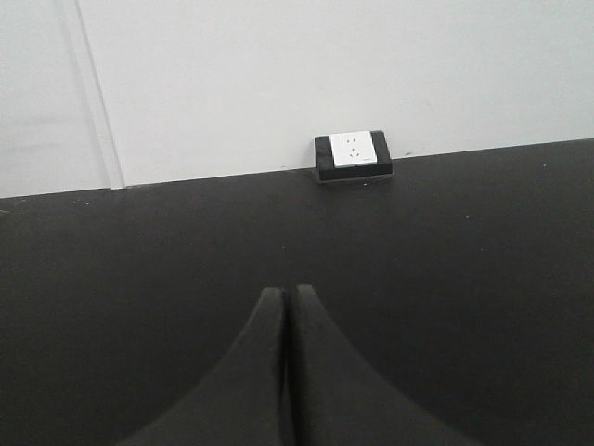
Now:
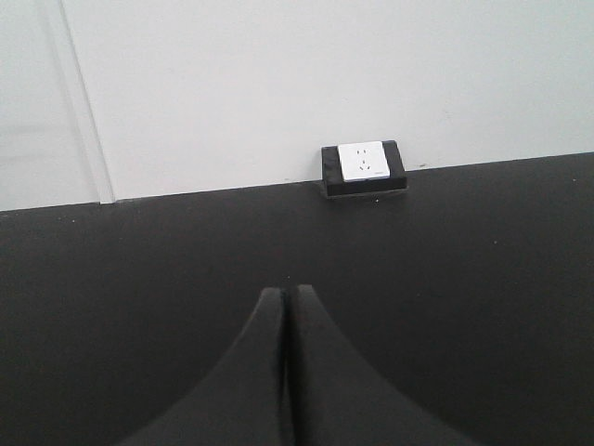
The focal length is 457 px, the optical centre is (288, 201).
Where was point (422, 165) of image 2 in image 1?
[407, 154]
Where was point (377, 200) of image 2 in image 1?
[365, 184]
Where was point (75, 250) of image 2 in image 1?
[91, 228]
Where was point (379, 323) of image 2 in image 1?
[362, 283]
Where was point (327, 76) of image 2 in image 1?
[319, 71]
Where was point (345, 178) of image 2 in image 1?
[336, 165]
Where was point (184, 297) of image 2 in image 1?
[192, 265]
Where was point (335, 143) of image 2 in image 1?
[327, 133]
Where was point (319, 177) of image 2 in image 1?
[313, 165]
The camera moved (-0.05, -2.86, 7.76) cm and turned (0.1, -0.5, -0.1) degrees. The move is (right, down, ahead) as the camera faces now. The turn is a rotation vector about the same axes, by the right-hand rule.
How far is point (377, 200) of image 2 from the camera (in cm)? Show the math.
In image 1: (365, 184)
Lens distortion: small
Corrected for the turn = (365, 184) rotated by (-0.1, 0.5, 0.1) degrees = (369, 185)
Shift in y = 185 − 200 = -15 px
Pixels from centre = 185 − 201 = -16 px
Depth = (focal length × move down − pixels from centre × move ahead) / shift = (457 × (-2.86) − (-16) × 7.76) / (-15) = (-1307.02 − (-124.16)) / (-15) = -1182.86 / (-15) = 78.9 cm
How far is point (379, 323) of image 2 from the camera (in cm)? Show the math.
In image 1: (362, 283)
Lens distortion: small
Corrected for the turn = (362, 283) rotated by (-0.1, 0.5, 0.1) degrees = (366, 284)
Shift in y = 284 − 323 = -39 px
Pixels from centre = 284 − 201 = 83 px
Depth = (focal length × move down − pixels from centre × move ahead) / shift = (457 × (-2.86) − 83 × 7.76) / (-39) = (-1307.02 − 644.08) / (-39) = -1951.1 / (-39) = 50.0 cm
